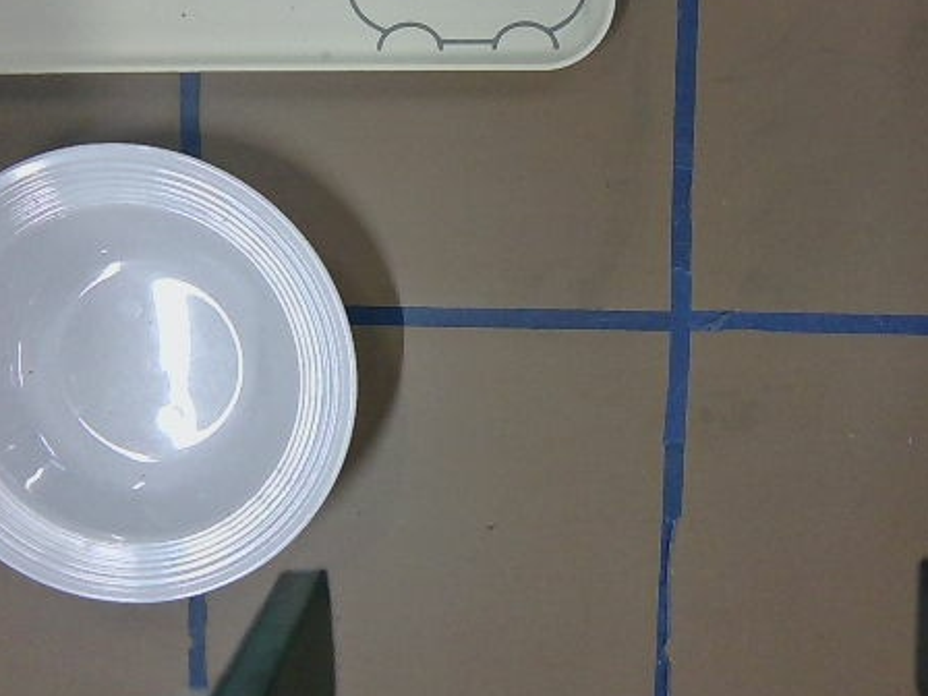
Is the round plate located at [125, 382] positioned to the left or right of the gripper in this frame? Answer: Left.
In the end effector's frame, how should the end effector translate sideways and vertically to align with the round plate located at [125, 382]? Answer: Left: 22.7 centimetres / down: 4.5 centimetres.
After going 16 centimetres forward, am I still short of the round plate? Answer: Yes.
